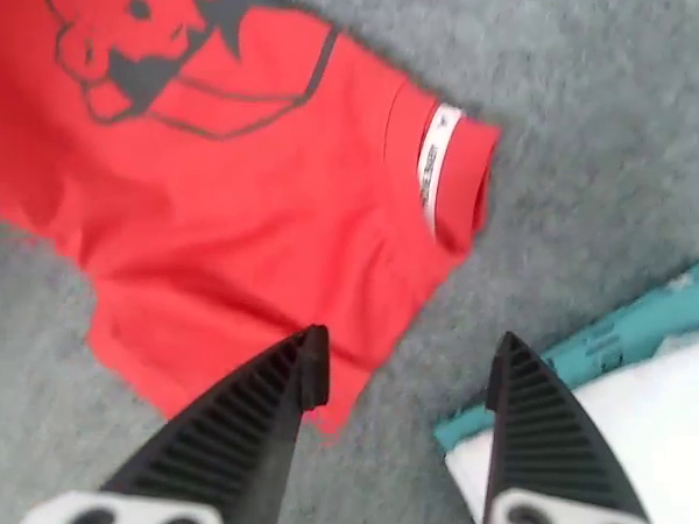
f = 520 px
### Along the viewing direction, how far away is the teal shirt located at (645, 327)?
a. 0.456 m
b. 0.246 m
b

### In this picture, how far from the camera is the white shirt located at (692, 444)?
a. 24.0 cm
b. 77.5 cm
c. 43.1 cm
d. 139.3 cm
a

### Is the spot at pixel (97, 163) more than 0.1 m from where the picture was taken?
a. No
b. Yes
b

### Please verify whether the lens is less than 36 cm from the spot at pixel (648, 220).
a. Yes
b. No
a

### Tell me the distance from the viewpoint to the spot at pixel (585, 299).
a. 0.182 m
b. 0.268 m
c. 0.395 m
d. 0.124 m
b

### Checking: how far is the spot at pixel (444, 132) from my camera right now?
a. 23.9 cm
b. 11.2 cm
a

